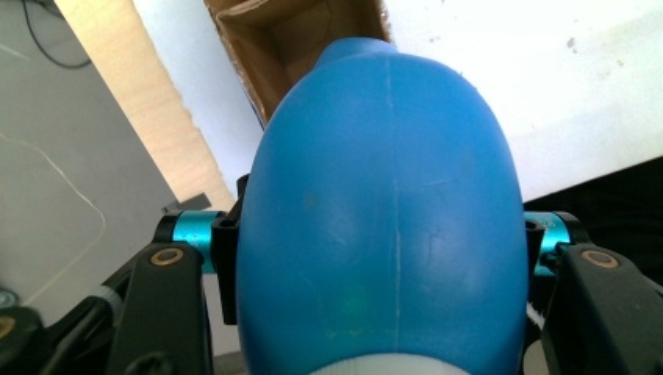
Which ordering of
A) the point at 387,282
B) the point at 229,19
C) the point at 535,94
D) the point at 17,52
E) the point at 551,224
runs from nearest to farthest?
the point at 387,282 < the point at 551,224 < the point at 229,19 < the point at 535,94 < the point at 17,52

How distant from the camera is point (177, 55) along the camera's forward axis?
38.1 centimetres

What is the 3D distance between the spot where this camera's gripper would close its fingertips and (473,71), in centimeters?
32.3

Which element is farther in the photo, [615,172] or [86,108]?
[86,108]

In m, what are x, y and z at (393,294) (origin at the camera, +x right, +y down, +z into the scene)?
(0.011, 0.020, 0.062)

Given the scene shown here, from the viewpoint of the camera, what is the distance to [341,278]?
0.211 feet

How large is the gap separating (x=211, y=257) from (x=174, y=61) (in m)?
0.37

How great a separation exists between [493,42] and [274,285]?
15.14 inches

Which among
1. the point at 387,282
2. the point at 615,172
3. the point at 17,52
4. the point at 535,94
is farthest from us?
the point at 17,52

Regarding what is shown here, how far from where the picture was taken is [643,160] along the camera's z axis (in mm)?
398

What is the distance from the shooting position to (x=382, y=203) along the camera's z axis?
67 millimetres

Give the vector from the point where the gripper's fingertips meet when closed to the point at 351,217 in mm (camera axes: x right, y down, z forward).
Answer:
(-6, -2, -47)

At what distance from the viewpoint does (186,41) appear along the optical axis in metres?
0.38

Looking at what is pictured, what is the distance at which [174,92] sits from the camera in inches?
15.68

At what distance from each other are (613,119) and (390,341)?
458mm

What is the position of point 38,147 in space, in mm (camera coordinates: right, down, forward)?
(-1004, -137, 1151)

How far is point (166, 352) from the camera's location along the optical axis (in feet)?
0.17

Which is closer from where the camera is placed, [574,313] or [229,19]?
[574,313]

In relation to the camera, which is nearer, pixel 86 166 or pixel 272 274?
pixel 272 274

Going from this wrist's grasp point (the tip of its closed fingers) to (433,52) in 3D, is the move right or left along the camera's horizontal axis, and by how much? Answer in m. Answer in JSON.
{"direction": "right", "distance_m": 0.100}

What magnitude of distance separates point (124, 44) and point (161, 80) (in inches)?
2.14

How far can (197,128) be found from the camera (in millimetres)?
413

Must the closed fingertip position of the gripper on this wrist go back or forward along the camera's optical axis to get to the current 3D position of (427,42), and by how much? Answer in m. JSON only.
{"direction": "forward", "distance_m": 0.247}

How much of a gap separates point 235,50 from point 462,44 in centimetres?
25.5

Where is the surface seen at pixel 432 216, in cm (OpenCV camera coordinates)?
(2.0, 0.6, 6.6)

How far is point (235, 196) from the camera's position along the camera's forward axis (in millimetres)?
441

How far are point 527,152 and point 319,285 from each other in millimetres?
411
